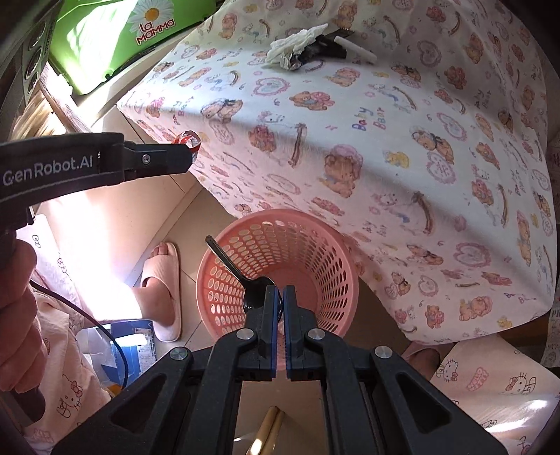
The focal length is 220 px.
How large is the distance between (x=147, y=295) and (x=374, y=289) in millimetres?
467

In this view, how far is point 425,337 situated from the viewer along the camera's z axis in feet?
0.715

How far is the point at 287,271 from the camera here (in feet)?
1.714

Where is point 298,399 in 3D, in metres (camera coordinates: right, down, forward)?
(0.044, 0.393, 0.404)

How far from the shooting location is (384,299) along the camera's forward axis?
0.981ft

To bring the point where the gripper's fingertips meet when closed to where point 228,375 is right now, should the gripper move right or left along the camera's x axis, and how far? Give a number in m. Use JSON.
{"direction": "left", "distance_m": 0.017}

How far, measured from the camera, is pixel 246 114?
5.51 inches

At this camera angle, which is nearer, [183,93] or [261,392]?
[183,93]

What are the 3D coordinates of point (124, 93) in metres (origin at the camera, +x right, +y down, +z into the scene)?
(-0.288, -0.263, 0.253)

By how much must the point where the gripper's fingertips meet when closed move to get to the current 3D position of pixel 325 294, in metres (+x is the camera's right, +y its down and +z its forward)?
(0.098, 0.091, 0.317)

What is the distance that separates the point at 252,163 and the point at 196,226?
0.465 m

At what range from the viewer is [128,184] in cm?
37.9

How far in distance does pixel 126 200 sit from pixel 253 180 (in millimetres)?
353

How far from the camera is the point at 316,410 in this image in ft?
1.268

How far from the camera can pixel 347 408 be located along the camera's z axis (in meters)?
0.042

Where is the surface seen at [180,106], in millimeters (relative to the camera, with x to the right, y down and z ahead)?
(-92, -120, 159)

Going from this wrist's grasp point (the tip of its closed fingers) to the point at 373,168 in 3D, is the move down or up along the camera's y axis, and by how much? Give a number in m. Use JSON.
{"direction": "up", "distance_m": 0.075}

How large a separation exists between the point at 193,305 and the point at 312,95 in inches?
21.10

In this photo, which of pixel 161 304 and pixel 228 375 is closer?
pixel 228 375

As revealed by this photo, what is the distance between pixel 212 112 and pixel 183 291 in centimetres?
50.2

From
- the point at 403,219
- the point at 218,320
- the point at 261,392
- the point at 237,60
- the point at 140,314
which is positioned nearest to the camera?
the point at 403,219

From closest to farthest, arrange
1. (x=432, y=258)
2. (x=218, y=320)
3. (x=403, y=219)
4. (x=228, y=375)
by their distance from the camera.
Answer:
(x=228, y=375) < (x=403, y=219) < (x=432, y=258) < (x=218, y=320)

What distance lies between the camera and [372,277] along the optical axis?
31.6cm

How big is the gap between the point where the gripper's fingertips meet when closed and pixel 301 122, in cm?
11.4

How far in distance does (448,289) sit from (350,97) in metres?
0.225

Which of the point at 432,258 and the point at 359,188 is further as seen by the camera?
the point at 432,258

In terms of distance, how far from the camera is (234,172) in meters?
0.244
